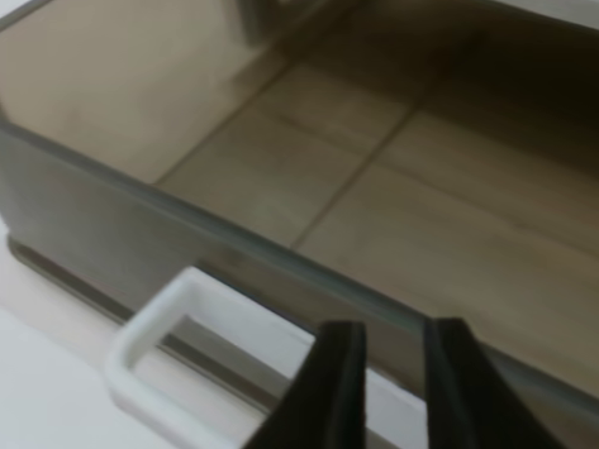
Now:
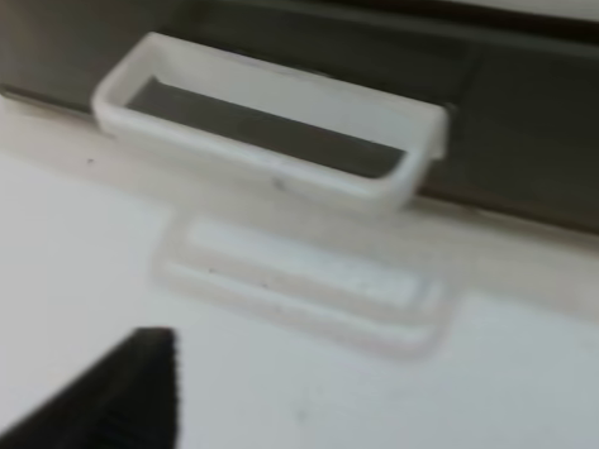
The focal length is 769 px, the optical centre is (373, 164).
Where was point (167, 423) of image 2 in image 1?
on the gripper
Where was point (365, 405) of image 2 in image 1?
hidden
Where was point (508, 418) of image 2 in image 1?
out of view
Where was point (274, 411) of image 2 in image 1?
hidden
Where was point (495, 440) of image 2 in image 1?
out of view
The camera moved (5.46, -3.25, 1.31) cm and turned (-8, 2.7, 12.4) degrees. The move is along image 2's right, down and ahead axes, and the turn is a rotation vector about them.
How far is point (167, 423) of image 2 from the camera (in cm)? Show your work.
Match in image 1: it moves with the camera, so can't triangulate
Depth by eye: about 11.2 cm
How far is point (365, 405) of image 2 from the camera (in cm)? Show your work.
Match in image 1: hidden, so can't triangulate
Depth by eye: about 23.6 cm
